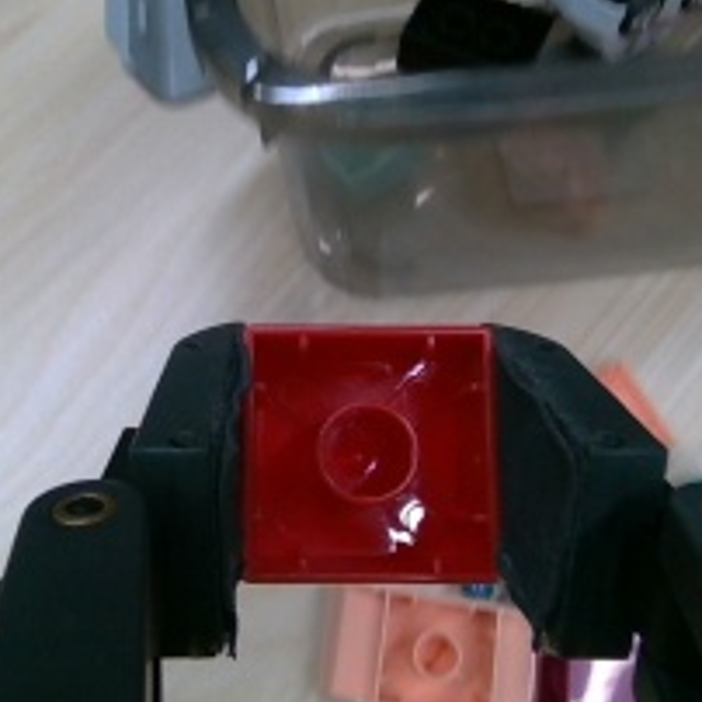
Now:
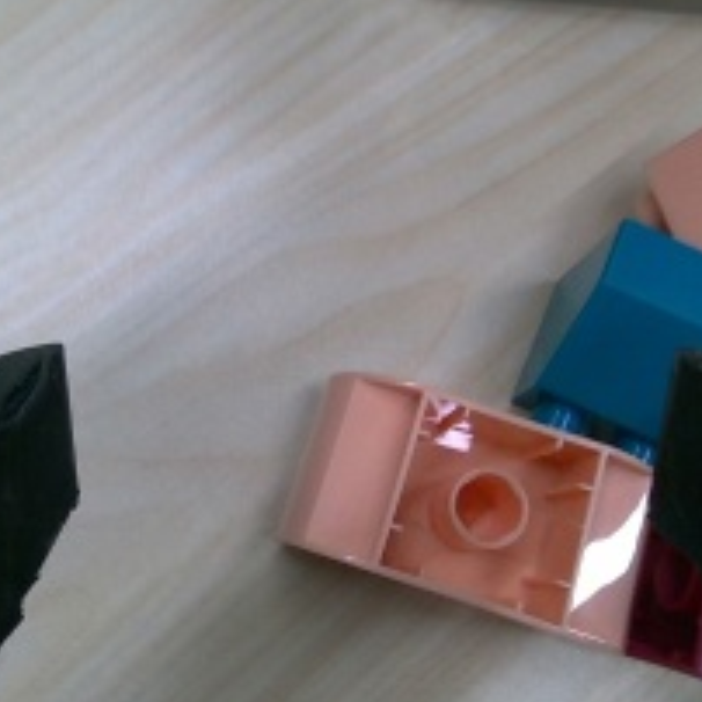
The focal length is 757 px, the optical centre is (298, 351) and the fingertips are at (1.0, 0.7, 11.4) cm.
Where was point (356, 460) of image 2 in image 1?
[354, 638]
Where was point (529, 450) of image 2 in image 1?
[456, 615]
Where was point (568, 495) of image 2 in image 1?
[484, 638]
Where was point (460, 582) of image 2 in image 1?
out of view
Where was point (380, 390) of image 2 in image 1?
[362, 593]
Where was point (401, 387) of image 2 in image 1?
[373, 589]
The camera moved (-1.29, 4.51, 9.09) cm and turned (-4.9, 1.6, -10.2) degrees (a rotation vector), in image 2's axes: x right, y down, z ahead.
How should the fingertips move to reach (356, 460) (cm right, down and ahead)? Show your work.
Match in image 1: (354, 638)
Lens distortion: small
Without the rotation = (354, 638) rotated by (4.9, -1.6, 10.2) degrees = (287, 570)
Shift in y = 570 - 460 = 110 px
Pixels from centre = 570 - 351 = 219 px
Depth = (focal length * move down - pixels from centre * move ahead) / shift = (757 * 4.51 - 219 * 9.09) / 110 = (3414.07 - 1990.71) / 110 = 1423.36 / 110 = 12.9 cm
Right of the camera = (x - centre x) * depth / focal length = (356 - 298) * 12.9 / 757 = 1.0 cm
Down from the camera = (y - centre y) * depth / focal length = (460 - 351) * 12.9 / 757 = 1.9 cm
From the fingertips = (right, down, depth) - fingertips = (1.0, 1.9, 12.9) - (1.0, 0.7, 11.4) = (0.0, 1.2, 1.5) cm
Between the fingers? maybe
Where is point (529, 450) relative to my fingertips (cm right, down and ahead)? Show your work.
Match in image 1: (456, 615)
Lens distortion: small
Without the rotation = (456, 615) rotated by (4.9, -1.6, 10.2) degrees = (388, 565)
Shift in x = 388 - 529 = -141 px
Pixels from centre = 388 - 298 = 90 px
Depth = (focal length * move right - pixels from centre * move ahead) / shift = (757 * (-1.29) - 90 * 9.09) / (-141) = (-976.53 - 818.1) / (-141) = -1794.63 / (-141) = 12.7 cm
Right of the camera = (x - centre x) * depth / focal length = (529 - 298) * 12.7 / 757 = 3.9 cm
Down from the camera = (y - centre y) * depth / focal length = (450 - 351) * 12.7 / 757 = 1.7 cm
From the fingertips = (right, down, depth) - fingertips = (3.9, 1.7, 12.7) - (1.0, 0.7, 11.4) = (2.9, 1.0, 1.3) cm
Between the fingers? maybe
